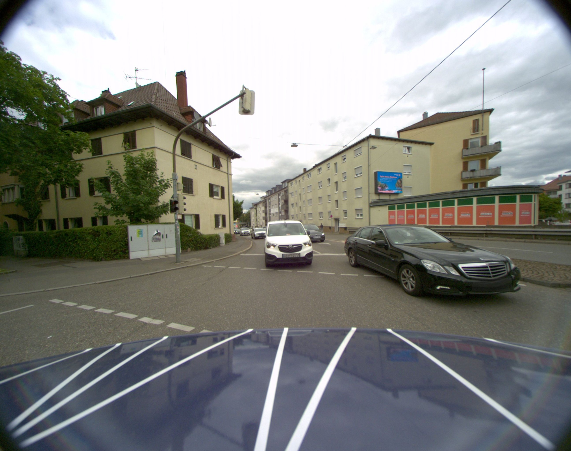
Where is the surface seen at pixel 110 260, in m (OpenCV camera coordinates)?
(-8.45, 1.59, 9.62)

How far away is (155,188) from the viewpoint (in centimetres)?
1132

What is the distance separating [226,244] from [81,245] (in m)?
9.02

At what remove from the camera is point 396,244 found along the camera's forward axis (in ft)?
20.4

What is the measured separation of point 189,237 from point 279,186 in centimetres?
5605

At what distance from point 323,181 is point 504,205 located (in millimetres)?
24886

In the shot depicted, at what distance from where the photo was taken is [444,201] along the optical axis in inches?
684

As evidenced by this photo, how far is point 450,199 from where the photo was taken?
1689 cm

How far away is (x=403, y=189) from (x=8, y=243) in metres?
40.4

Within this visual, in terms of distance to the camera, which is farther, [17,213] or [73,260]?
[17,213]

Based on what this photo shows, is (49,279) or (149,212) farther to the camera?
(149,212)

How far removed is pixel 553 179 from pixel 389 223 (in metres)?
103

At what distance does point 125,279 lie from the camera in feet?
22.8

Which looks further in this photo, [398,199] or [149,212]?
[398,199]

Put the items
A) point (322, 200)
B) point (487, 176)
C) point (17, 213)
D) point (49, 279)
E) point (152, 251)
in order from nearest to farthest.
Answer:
point (49, 279) < point (152, 251) < point (17, 213) < point (487, 176) < point (322, 200)

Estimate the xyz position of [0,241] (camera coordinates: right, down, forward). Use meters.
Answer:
(-22.85, 1.08, 16.03)

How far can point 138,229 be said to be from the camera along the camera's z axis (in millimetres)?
10009

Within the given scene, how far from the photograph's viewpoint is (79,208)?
52.1ft

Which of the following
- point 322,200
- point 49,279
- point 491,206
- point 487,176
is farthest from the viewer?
point 322,200

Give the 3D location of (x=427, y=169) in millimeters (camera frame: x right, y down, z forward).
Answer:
(19930, -8305, 28356)

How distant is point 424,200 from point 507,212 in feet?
18.0

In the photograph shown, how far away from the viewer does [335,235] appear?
974 inches

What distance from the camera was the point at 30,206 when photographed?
17.6 meters
